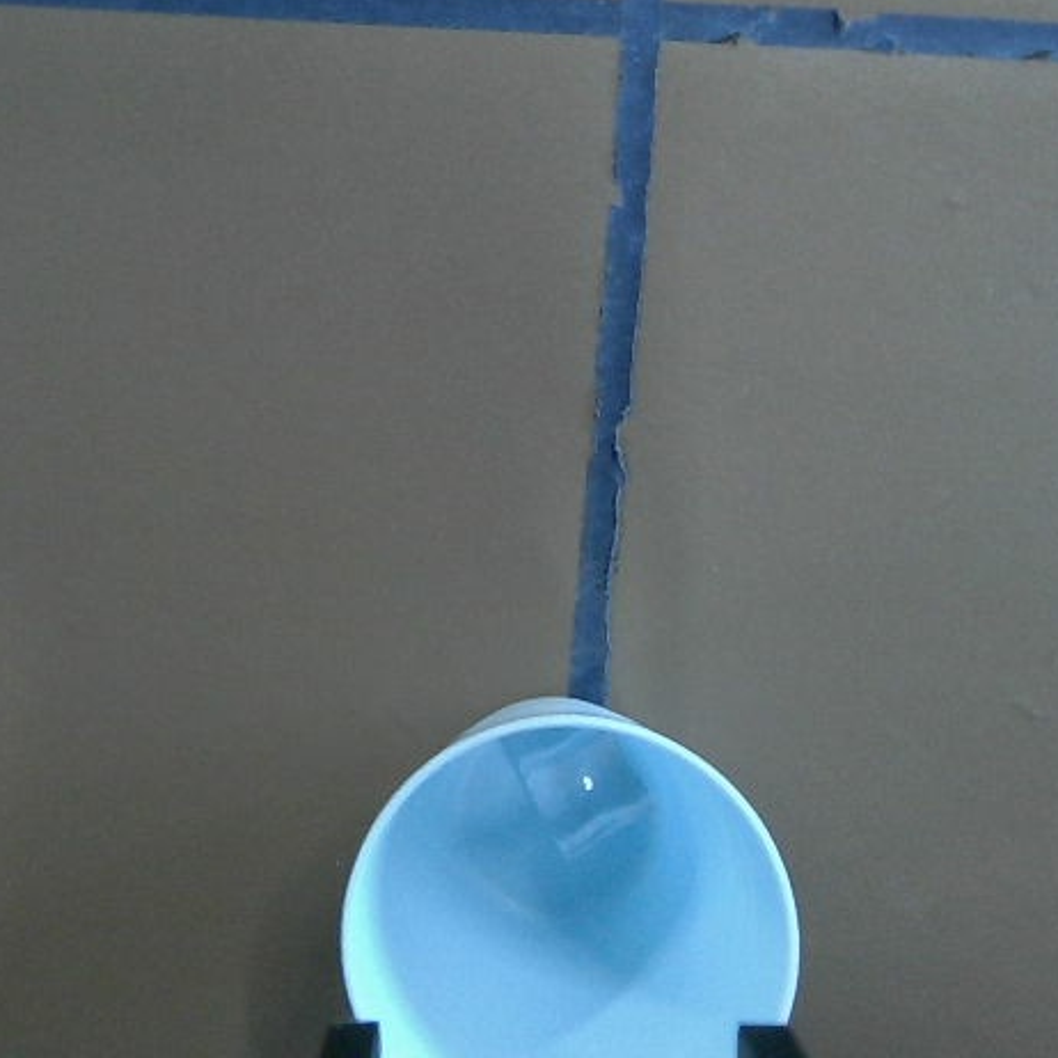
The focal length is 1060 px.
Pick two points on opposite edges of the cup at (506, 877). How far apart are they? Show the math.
True size ≈ 7.5 cm
Edge pixels: (351, 877), (786, 877)
Size in the image = 786 - 351 = 435 px
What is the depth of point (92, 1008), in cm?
26.6
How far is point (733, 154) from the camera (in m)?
0.260
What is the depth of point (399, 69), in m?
0.265
